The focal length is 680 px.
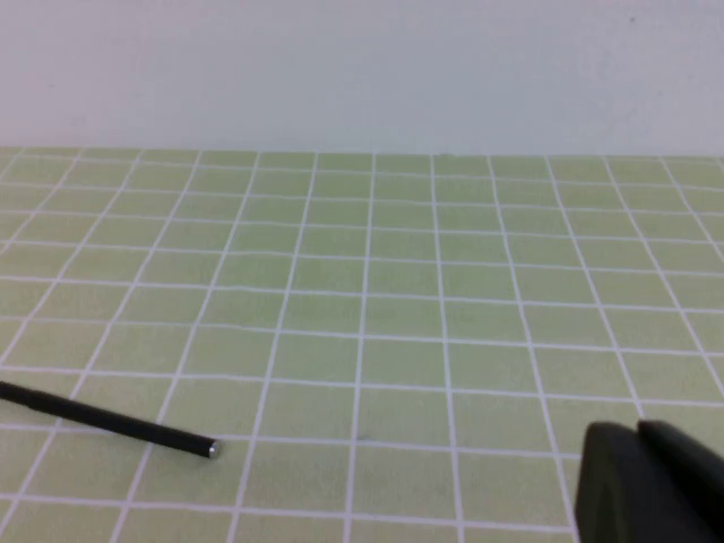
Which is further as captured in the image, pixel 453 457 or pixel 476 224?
pixel 476 224

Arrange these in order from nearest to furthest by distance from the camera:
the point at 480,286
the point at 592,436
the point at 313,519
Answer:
the point at 592,436 < the point at 313,519 < the point at 480,286

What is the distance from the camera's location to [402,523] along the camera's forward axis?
28.7 centimetres

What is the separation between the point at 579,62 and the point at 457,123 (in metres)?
0.10

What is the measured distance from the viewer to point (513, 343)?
38.0 centimetres

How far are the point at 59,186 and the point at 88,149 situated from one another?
5.7 centimetres

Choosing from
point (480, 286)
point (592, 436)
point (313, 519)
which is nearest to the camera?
point (592, 436)

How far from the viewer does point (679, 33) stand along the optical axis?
1.606 ft

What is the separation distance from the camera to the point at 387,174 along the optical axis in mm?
522

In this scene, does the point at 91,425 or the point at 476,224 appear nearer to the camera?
the point at 91,425

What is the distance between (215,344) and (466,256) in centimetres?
17.5

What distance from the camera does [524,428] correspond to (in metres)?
0.33

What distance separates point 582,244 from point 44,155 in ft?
1.28

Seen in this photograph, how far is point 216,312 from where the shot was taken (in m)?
0.39

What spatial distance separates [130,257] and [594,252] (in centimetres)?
29.8

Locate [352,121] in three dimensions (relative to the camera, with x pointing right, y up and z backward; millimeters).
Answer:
(0, 124, -535)

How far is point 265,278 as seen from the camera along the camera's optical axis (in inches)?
16.27

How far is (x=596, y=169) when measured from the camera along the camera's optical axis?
54.0cm

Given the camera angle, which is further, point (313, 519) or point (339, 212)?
point (339, 212)

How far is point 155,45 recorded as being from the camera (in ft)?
1.63

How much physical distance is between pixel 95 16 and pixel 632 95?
0.40 m

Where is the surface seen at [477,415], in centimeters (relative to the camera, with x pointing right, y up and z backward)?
(6.2, -6.8, -33.7)

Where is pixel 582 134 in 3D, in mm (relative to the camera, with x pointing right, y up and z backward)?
(181, 115, -541)
